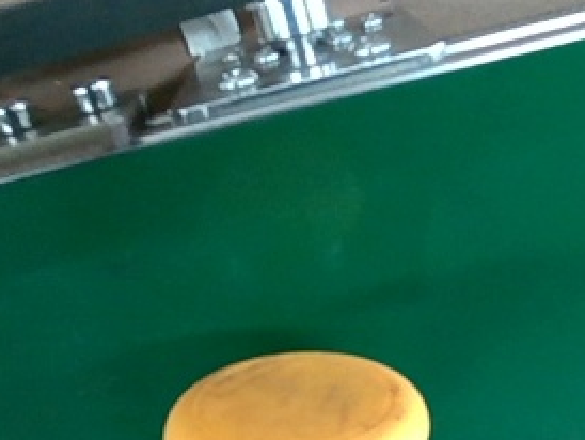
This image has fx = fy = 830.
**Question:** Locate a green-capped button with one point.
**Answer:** not visible

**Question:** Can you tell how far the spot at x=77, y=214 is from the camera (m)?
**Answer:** 0.149 m

